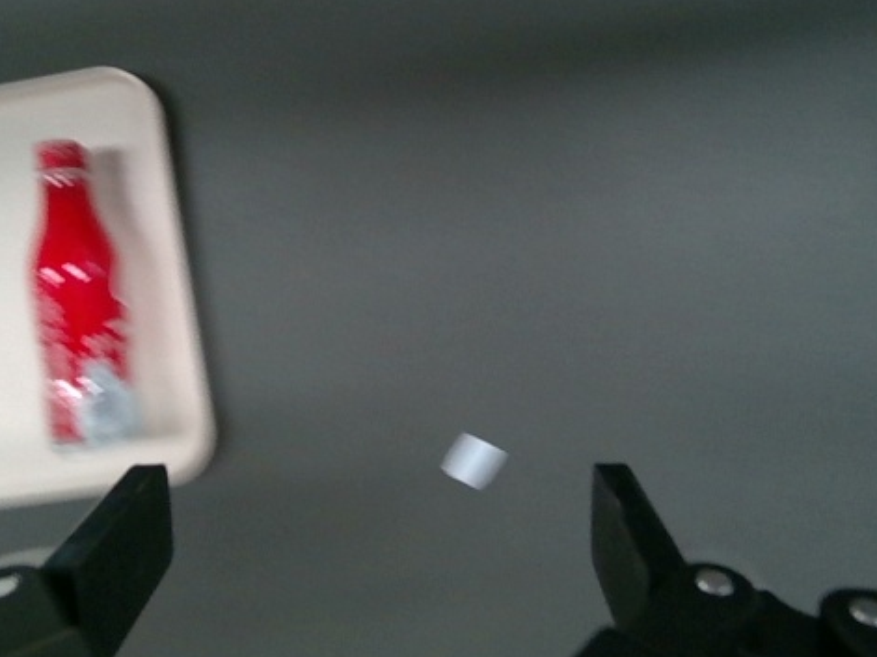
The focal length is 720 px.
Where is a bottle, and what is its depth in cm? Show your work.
Pixel: (80, 315)
Edges: (58, 141), (96, 445)
Size in the image = √((96 − 58)² + (445 − 141)²) = 306 px
Physical size ≈ 19.5 cm
Depth = focal length × physical size / size in the image = 720 × 19.5 / 306 = 45.9 cm
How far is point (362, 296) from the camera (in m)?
0.46
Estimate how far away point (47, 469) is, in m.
0.47
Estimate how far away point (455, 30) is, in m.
0.46
